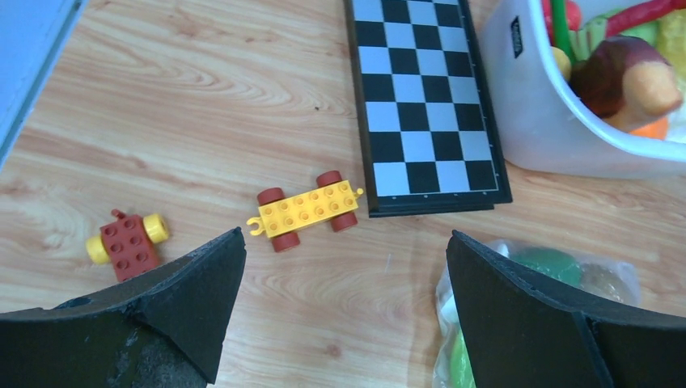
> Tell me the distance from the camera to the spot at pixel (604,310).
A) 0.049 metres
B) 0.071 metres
B) 0.071 metres
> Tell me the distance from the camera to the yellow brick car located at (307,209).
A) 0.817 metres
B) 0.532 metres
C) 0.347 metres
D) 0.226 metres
C) 0.347 metres
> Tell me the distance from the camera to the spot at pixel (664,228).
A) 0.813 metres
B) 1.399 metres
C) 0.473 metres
C) 0.473 metres
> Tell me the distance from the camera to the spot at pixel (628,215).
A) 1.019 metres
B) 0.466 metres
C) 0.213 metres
B) 0.466 metres
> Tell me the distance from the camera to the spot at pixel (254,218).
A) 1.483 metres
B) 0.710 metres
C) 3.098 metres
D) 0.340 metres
D) 0.340 metres
